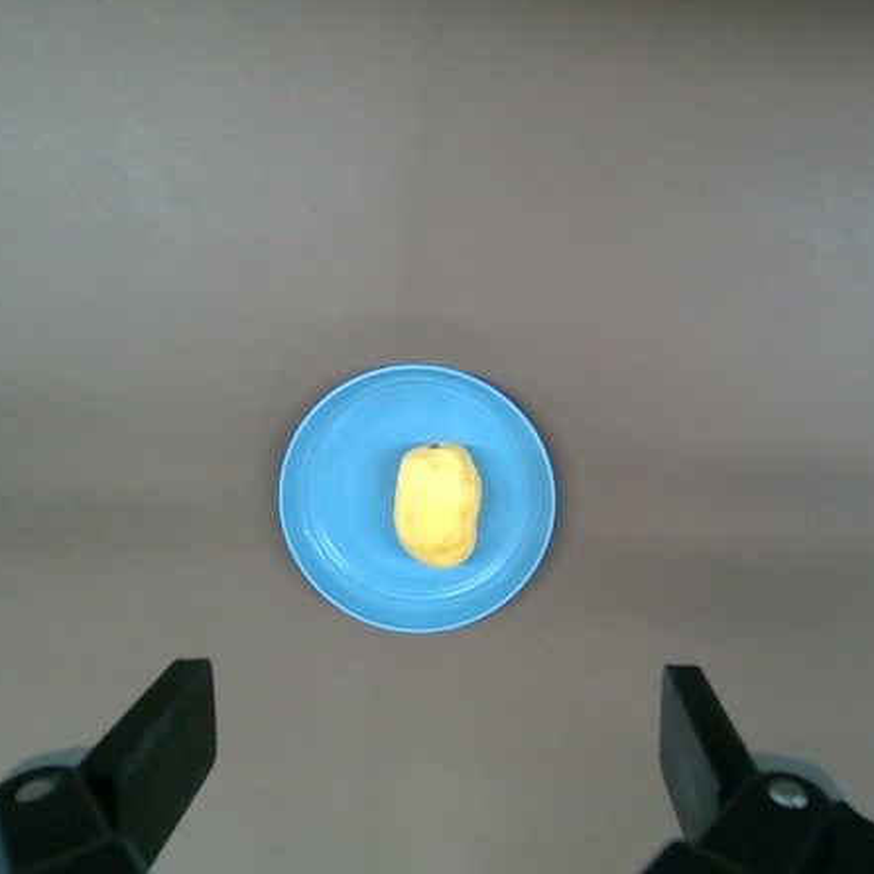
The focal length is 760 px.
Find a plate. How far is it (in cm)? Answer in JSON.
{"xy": [339, 471], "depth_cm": 56.0}
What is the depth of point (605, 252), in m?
0.542
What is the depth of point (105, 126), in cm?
53.2
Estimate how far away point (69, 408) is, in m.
0.561
